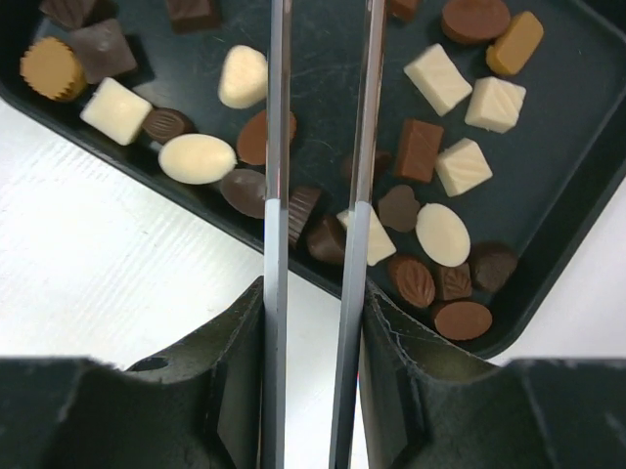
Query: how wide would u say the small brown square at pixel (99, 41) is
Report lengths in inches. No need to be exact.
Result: It measures about 1 inch.
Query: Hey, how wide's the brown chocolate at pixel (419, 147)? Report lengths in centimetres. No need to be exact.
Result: Best guess: 2 centimetres.
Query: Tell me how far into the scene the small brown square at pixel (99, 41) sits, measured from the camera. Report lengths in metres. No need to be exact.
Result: That's 0.22 metres.
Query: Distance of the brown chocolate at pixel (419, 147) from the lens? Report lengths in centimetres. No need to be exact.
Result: 24 centimetres, roughly.
